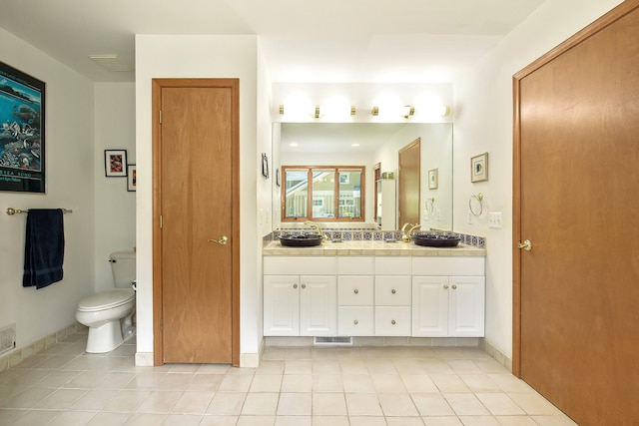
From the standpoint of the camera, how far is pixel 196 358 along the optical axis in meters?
2.16

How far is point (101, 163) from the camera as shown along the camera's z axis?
2885 mm

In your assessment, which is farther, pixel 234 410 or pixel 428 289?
pixel 428 289

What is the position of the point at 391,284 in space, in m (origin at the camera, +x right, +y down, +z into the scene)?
(0.58, 0.58, 2.39)

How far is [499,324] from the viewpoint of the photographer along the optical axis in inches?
87.1

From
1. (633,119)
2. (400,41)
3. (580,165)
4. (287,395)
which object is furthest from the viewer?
(400,41)

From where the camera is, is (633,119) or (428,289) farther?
(428,289)

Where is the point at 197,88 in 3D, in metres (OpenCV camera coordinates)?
(-0.88, -0.89, 2.13)

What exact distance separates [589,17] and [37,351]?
4.20 metres

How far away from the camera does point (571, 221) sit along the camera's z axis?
1.59 meters

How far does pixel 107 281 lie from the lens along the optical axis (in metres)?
2.90

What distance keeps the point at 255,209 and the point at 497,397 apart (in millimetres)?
1950

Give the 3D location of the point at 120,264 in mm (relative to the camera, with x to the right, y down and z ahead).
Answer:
(-1816, 473, 2715)

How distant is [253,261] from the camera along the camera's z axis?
2152mm

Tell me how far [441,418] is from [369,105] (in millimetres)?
2542

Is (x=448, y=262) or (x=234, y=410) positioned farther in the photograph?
(x=448, y=262)

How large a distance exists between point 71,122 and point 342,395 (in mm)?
3122

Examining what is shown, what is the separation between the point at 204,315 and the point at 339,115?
2.12m

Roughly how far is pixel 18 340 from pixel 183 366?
4.06 ft

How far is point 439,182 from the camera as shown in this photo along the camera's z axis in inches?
114

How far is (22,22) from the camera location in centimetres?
197

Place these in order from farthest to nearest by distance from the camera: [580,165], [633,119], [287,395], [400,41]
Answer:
[400,41] → [287,395] → [580,165] → [633,119]

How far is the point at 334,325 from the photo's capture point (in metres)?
2.39
